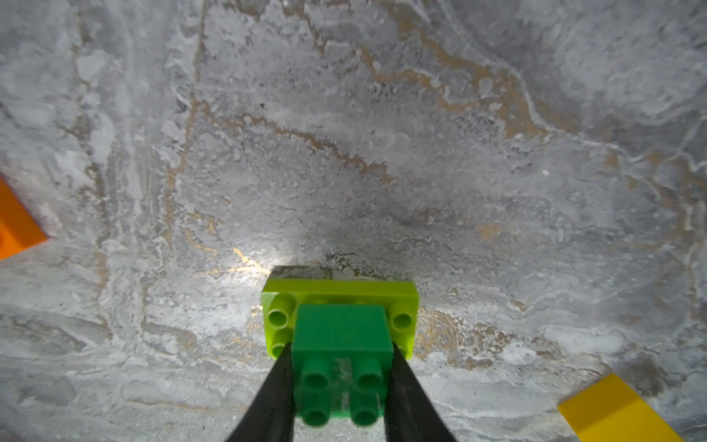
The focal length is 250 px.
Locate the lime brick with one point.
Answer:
(336,291)

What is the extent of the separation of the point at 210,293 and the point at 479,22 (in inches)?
5.50

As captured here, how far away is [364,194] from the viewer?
0.096 meters

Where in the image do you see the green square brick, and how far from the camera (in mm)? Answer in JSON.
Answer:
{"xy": [341, 333], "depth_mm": 79}

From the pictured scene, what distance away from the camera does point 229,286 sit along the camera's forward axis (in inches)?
4.27

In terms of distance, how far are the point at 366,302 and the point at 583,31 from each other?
111 mm

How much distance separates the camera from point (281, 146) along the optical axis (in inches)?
3.55

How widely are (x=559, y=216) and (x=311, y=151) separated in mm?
101

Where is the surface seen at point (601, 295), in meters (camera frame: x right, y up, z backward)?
(0.115, -0.033, -0.110)

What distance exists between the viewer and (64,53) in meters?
0.081

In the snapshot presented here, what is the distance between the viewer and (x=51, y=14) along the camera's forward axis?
7.8 centimetres

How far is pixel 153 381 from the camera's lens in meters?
0.126

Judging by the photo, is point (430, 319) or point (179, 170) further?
point (430, 319)

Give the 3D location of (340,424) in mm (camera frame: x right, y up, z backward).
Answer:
(-1, -107, -136)

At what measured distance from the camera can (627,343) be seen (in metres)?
0.118

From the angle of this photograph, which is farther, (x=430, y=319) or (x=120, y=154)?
(x=430, y=319)

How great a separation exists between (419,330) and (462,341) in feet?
0.072

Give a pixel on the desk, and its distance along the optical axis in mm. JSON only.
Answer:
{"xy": [345, 153], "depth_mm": 91}

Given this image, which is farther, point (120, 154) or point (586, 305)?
point (586, 305)

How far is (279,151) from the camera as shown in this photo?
9.1cm
